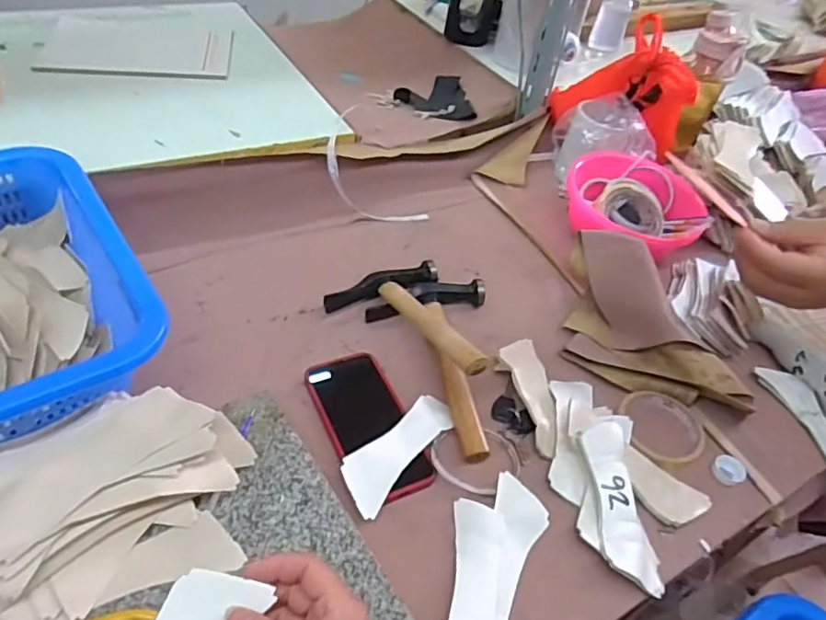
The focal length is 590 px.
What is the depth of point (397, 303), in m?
0.619
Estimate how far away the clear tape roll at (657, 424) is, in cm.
62.6
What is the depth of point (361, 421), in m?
0.586
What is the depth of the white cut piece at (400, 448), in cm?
56.7
